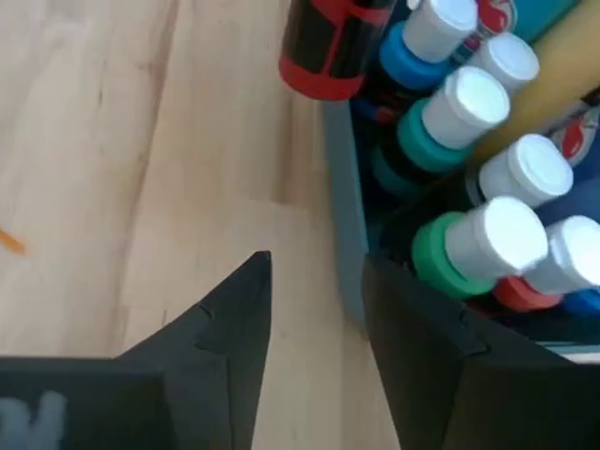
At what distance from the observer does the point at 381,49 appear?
0.651ft

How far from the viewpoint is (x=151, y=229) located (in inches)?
7.96

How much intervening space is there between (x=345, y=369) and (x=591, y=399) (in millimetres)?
182

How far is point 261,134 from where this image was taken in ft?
0.800

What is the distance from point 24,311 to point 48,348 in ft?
0.063

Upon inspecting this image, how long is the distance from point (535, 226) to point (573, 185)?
0.142 feet

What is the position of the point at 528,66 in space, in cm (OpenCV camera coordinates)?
(9.8, -6.8, 17.7)

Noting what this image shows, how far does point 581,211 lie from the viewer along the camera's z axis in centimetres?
17.1

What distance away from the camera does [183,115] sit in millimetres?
231

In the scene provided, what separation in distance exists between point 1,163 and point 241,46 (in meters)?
0.155

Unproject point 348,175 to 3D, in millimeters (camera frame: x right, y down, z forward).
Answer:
(23, -24, 197)

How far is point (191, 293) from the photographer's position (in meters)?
0.197

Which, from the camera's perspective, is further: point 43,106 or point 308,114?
point 308,114

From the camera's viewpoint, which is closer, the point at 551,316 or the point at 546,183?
the point at 546,183

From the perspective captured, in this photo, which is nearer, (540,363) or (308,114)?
(540,363)

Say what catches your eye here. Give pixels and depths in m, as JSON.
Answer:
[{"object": "tray wall", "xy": [341, 238], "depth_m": 0.213}]

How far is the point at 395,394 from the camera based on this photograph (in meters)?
0.083

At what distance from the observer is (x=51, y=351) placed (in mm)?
169
